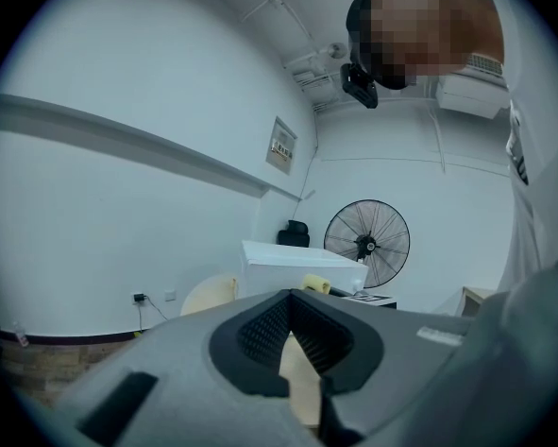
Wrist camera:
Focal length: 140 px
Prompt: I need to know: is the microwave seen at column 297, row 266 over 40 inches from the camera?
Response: no

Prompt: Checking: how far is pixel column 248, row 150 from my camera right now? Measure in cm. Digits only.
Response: 115.1

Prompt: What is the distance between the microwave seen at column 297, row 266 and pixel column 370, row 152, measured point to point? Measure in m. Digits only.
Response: 1.921

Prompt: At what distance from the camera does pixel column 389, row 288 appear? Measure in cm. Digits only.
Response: 131.0

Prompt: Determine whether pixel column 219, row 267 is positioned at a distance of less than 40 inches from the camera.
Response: no

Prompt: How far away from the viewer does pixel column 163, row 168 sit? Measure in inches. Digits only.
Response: 31.2

